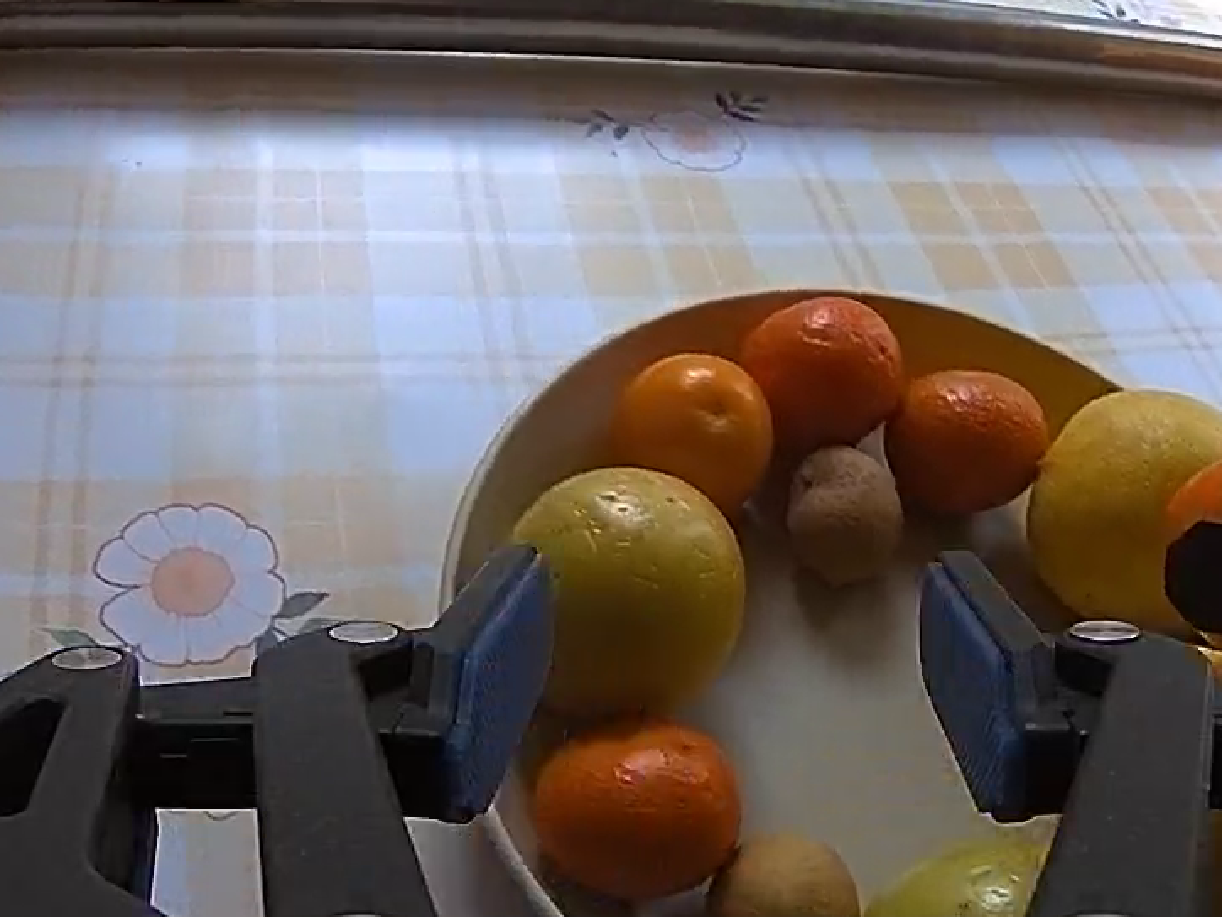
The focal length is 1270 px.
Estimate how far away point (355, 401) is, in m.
0.274
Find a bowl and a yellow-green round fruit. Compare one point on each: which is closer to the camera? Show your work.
Bowl: at (832, 740), depth ≈ 23.9 cm
Yellow-green round fruit: at (645, 564), depth ≈ 21.1 cm
Comparison: 21.1 < 23.9
Closer: yellow-green round fruit
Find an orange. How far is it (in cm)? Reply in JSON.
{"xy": [635, 808], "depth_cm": 19.1}
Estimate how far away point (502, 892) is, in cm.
19.7
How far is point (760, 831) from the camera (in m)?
0.219
